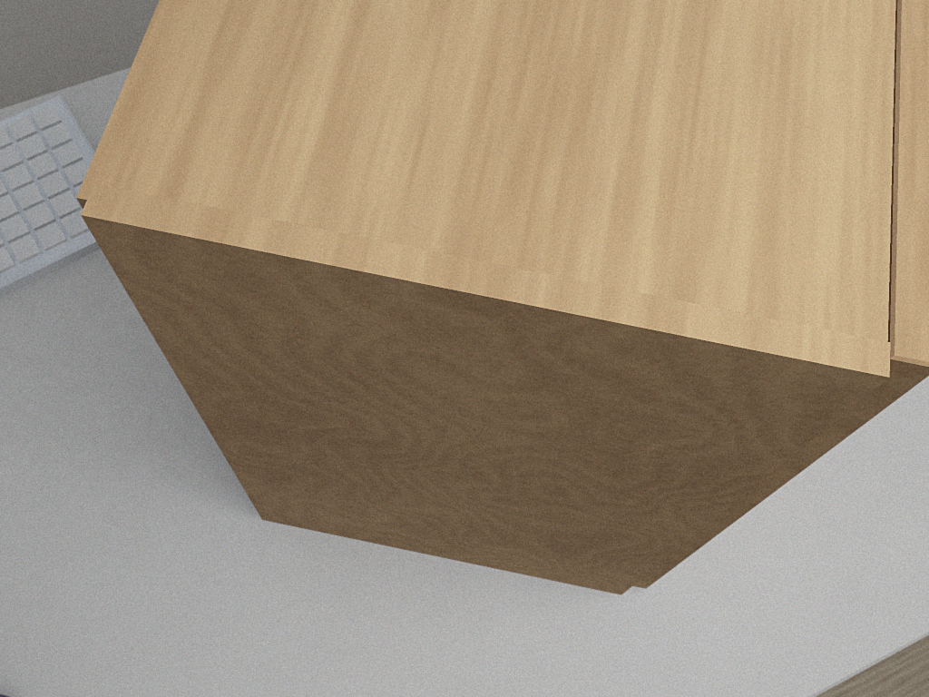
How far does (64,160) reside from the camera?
707 millimetres

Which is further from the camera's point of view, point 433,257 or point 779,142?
point 779,142

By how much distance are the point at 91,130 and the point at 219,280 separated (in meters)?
0.502

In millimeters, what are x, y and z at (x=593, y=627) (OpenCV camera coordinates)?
(81, 176, 612)

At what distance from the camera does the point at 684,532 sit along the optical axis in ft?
1.509

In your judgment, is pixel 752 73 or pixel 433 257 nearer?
pixel 433 257

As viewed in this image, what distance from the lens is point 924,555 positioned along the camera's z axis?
642mm

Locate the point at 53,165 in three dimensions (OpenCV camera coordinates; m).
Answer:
(-0.298, -0.132, 0.705)

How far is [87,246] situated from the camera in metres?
0.687

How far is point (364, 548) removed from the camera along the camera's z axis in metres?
0.625

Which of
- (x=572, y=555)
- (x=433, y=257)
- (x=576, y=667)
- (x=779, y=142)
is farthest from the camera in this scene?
(x=576, y=667)

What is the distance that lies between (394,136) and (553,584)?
0.397 m

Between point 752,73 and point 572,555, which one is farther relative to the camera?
point 572,555

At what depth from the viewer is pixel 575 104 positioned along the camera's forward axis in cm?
30.7

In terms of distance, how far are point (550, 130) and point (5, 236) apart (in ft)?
1.685

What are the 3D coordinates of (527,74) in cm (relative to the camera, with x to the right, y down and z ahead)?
(2.0, -8.7, 31.0)

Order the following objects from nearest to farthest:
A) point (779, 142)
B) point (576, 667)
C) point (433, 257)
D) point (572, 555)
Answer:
point (433, 257), point (779, 142), point (572, 555), point (576, 667)

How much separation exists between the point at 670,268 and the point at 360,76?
114 millimetres

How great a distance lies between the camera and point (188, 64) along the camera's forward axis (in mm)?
305

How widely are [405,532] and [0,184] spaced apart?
1.286ft

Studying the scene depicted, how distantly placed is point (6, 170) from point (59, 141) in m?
0.042

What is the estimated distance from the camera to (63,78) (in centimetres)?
88.3

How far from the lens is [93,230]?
11.37 inches
